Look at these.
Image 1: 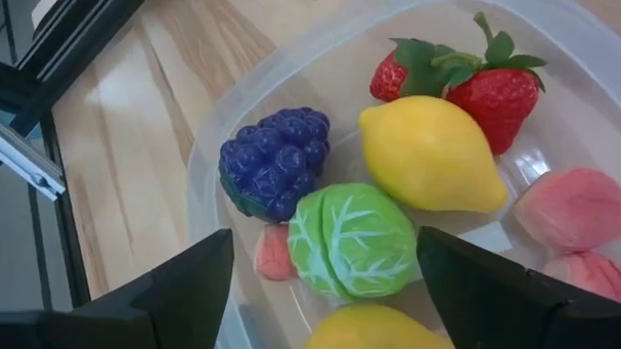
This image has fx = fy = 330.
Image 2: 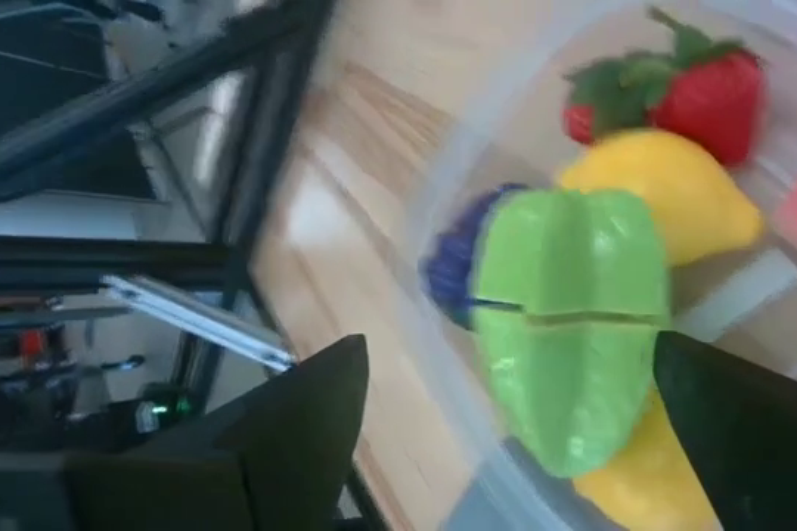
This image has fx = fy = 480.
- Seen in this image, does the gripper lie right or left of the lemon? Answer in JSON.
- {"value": "left"}
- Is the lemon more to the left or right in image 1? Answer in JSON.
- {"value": "right"}
